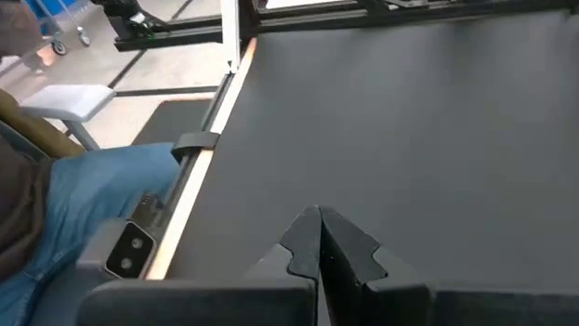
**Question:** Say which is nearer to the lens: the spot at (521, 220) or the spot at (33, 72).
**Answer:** the spot at (521, 220)

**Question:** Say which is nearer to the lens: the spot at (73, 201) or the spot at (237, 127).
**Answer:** the spot at (237, 127)

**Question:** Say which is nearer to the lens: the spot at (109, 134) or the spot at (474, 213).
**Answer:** the spot at (474, 213)

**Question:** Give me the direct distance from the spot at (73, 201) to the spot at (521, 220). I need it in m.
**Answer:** 0.732m

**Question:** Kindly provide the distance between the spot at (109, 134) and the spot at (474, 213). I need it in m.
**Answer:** 2.060m

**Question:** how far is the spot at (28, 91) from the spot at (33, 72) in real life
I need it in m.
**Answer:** 0.347m

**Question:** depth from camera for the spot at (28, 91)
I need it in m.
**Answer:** 2.473m

